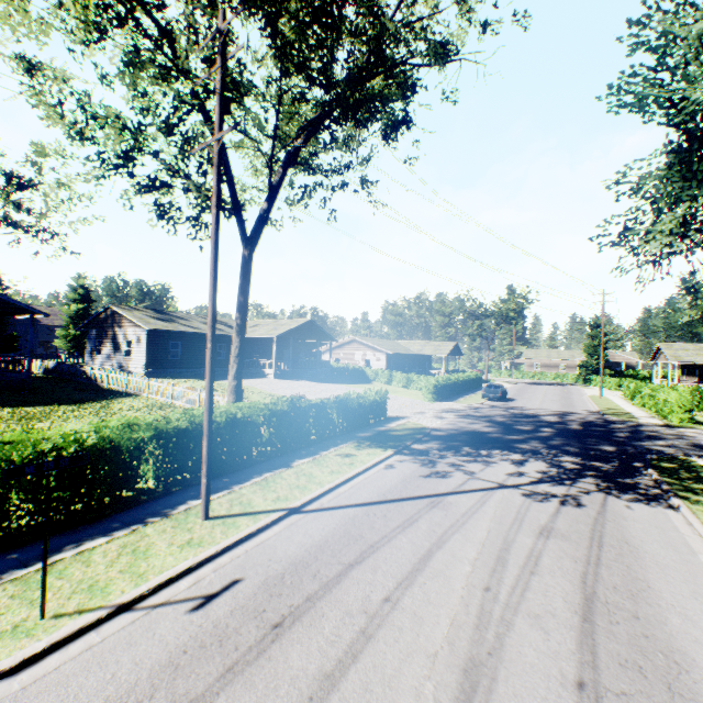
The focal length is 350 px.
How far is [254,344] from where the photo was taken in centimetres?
3953

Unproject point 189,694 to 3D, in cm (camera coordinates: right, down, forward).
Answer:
(-190, 404, 413)

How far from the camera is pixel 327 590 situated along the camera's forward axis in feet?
19.8

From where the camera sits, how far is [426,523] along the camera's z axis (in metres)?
8.56

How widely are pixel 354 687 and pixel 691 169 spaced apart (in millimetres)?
10897

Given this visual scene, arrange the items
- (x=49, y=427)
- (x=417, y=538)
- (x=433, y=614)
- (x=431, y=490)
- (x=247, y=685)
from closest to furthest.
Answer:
(x=247, y=685)
(x=433, y=614)
(x=417, y=538)
(x=431, y=490)
(x=49, y=427)

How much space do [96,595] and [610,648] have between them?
775cm

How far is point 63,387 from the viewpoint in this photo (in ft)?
71.7

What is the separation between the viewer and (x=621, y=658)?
15.9ft

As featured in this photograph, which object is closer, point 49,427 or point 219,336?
point 49,427

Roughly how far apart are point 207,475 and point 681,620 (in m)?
9.09

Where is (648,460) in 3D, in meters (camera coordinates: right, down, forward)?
(12.17, 4.48, 14.40)

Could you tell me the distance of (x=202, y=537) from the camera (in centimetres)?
739

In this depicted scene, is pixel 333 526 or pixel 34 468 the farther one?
pixel 333 526

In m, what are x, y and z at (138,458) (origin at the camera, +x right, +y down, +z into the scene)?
(-5.48, 2.76, 9.06)

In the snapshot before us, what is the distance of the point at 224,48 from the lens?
325 inches

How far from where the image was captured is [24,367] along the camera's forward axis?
20.8m

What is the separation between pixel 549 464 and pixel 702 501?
14.2ft

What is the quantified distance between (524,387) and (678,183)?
166 ft

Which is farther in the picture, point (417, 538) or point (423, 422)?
point (423, 422)

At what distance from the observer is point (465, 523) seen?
28.3ft

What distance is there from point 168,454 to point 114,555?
10.7ft

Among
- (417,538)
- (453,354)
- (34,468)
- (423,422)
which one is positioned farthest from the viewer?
(453,354)
